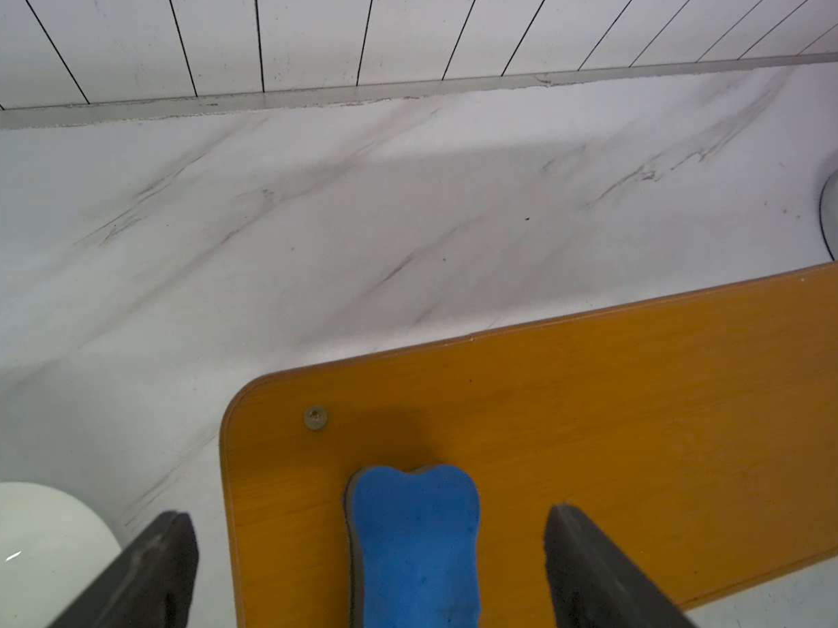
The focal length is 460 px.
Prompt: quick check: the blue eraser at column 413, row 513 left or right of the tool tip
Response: right

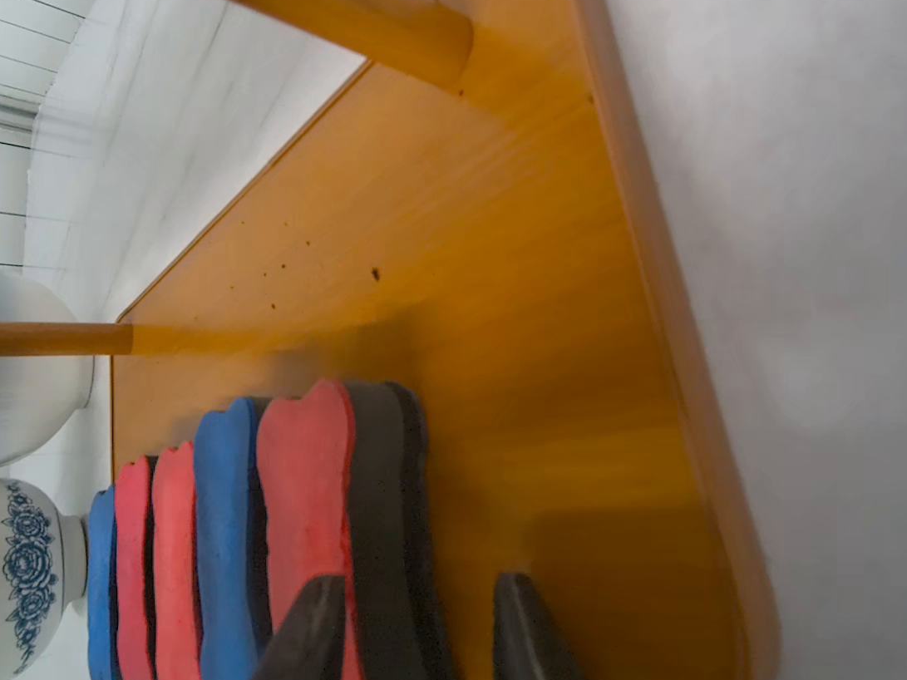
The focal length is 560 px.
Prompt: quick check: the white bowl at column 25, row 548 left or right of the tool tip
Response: left

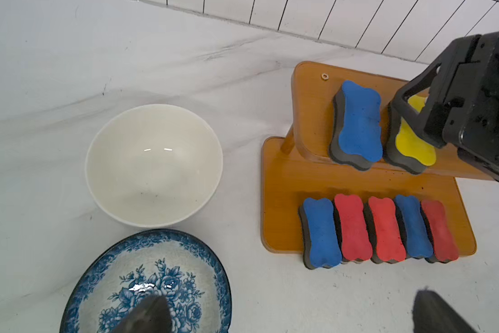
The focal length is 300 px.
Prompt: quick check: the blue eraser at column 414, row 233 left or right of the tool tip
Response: right

